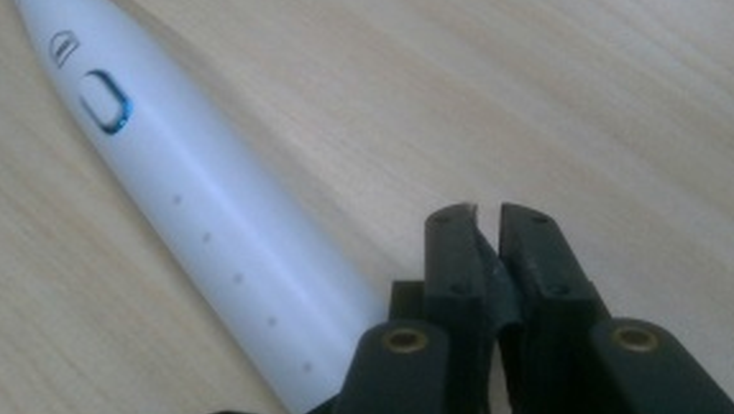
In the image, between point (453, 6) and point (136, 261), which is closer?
point (136, 261)

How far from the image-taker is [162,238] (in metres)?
0.127

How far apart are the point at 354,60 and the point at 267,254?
2.81 inches

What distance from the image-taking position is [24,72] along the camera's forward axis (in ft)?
0.499

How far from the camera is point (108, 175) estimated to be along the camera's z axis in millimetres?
139

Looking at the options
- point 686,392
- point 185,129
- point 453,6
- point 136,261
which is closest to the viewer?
point 686,392

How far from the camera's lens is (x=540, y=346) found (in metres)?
0.072

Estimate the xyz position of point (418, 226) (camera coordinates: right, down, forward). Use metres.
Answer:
(0.012, 0.004, 0.127)

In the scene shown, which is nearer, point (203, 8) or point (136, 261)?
point (136, 261)

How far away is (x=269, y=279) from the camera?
3.59 inches

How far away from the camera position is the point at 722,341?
0.112 metres

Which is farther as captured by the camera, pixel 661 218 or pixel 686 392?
pixel 661 218

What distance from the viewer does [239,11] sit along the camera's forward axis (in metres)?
0.155

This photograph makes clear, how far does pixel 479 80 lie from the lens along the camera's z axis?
0.462 ft

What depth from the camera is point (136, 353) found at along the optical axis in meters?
0.122

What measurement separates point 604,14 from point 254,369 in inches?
4.98

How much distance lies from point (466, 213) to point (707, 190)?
6.9 cm

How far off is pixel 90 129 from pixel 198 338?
5.5 cm

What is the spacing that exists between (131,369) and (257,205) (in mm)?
51

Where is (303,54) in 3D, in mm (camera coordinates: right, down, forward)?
(-16, -40, 148)

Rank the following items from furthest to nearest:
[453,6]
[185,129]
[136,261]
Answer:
[453,6] → [136,261] → [185,129]

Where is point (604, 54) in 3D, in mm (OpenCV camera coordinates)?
(63, -40, 141)

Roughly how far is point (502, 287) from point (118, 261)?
8.8 centimetres
